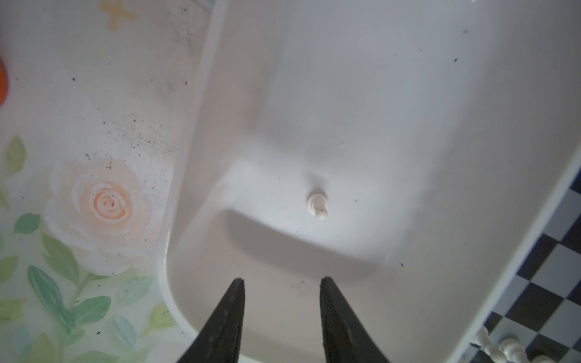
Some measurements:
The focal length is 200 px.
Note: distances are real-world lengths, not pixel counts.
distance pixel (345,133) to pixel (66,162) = 217 millimetres
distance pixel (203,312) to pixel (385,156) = 151 millimetres
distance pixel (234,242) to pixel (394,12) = 189 millimetres
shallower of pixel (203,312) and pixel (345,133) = pixel (203,312)
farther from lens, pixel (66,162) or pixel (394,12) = pixel (66,162)
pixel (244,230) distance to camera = 164 millimetres
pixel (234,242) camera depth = 164 millimetres
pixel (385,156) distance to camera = 150 millimetres
